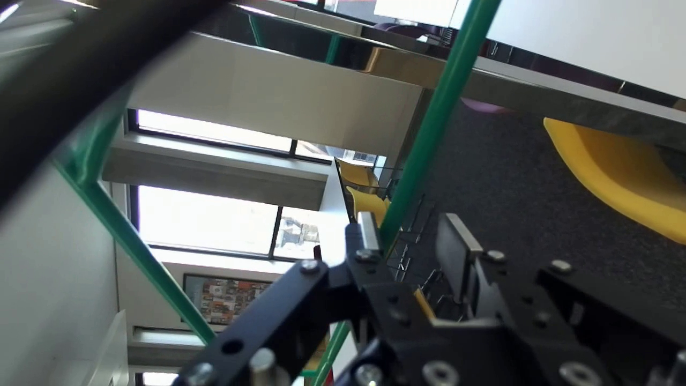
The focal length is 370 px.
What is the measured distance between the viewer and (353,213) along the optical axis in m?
2.522

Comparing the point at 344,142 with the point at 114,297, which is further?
the point at 114,297

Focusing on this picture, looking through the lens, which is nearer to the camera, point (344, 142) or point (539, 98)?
point (539, 98)

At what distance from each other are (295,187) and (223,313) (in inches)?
84.31

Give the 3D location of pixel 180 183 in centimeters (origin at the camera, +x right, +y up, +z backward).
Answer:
(-156.6, 8.9, -366.8)

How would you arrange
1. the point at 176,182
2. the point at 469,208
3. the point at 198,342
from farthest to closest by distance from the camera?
1. the point at 198,342
2. the point at 176,182
3. the point at 469,208

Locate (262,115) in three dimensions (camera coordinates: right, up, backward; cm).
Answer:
(-71.0, 73.3, -349.0)

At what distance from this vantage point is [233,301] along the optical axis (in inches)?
185.00

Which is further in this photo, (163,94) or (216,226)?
(216,226)

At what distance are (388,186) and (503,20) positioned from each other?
2657mm

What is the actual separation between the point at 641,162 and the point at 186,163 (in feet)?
11.617

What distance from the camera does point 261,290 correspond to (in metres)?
4.656

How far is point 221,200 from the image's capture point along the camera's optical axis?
164.06 inches

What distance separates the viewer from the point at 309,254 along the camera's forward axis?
470.4cm

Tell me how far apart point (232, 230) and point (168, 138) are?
1287mm

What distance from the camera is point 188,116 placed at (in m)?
3.420

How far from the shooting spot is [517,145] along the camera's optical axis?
2145 millimetres

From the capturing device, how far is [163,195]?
405.5cm

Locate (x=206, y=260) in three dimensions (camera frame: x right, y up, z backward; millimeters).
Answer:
(-1580, -815, -4408)

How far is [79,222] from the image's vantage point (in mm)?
3174

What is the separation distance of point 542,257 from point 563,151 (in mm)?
1183

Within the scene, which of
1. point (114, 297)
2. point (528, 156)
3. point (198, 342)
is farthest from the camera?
point (198, 342)

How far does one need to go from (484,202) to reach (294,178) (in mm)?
2048
